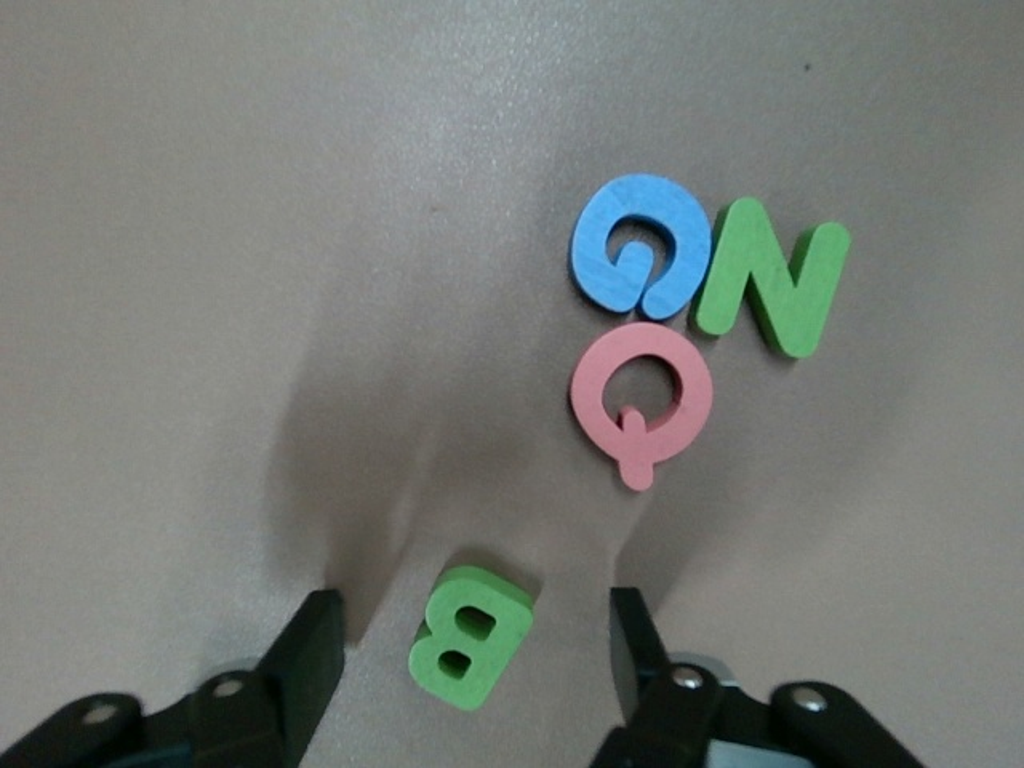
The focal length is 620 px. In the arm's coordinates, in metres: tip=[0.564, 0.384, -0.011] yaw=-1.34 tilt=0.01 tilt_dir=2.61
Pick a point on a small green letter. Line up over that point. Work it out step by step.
Small green letter: pixel (477, 623)
Where the gripper would land: (474, 611)
Error right in the picture ≈ 0.002 m
Error up in the picture ≈ 0.003 m
Picture right, in the arm's axes = (cos(yaw), sin(yaw)) = (cos(-1.34), sin(-1.34)) = (0.229, -0.973)
Picture up, in the arm's axes = (-sin(yaw), cos(yaw)) = (0.973, 0.229)
Move = error right * picture right + error up * picture up = 0.002 * (0.229, -0.973) + 0.003 * (0.973, 0.229) = (0.003, -0.001) m
Target = tip + move = (0.564, 0.384) + (0.003, -0.001) = (0.567, 0.383) m
Distance to move = sqrt(0.003^2 + (-0.001)^2) = 0.003 m
Lined up before the move (within 0.02 m)? 0.003 < 0.02, so yes
